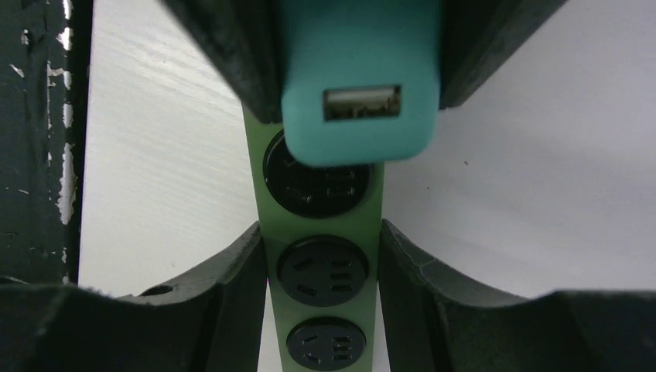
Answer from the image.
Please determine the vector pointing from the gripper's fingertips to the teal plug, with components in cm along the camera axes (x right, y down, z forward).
[0.7, -3.2, -9.8]
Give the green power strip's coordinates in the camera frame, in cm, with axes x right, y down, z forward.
[-1.5, 1.5, 12.4]
